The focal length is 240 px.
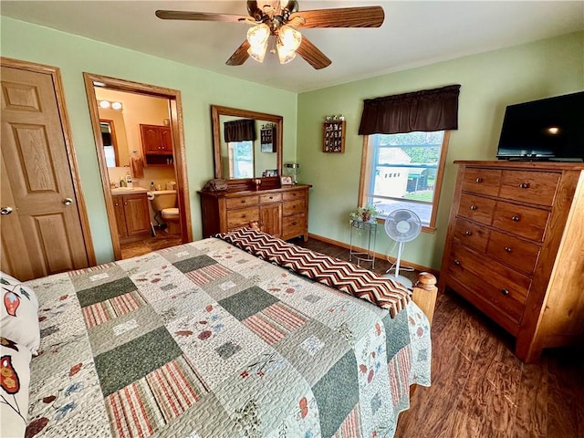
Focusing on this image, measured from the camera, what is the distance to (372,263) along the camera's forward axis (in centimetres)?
316

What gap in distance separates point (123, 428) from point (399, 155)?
327cm

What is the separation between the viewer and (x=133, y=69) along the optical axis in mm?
2396

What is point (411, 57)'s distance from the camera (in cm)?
244

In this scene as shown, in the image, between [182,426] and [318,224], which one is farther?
[318,224]

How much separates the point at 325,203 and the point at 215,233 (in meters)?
1.77

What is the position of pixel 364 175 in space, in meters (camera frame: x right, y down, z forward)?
(1.00, -0.60, 3.30)

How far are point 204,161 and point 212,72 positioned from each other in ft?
3.49

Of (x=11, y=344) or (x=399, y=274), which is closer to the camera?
(x=11, y=344)

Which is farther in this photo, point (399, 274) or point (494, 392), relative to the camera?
point (399, 274)

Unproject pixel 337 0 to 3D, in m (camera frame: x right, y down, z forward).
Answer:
(0.30, -1.46, 1.60)

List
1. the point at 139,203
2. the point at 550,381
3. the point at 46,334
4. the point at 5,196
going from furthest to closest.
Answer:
1. the point at 139,203
2. the point at 5,196
3. the point at 550,381
4. the point at 46,334

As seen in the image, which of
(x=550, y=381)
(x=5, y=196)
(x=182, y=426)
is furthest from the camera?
(x=5, y=196)

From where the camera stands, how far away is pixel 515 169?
1.74 meters

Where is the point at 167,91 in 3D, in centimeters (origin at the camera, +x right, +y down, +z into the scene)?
(-136, -139, 262)

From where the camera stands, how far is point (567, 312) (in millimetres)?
1619

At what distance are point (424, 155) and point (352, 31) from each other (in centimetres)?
158

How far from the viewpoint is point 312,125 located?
3.78 m

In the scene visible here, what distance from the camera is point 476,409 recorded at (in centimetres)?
134

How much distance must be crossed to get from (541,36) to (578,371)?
100 inches

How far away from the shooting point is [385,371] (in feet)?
3.46

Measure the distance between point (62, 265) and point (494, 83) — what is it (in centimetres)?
444

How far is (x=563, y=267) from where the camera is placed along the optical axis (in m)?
1.52
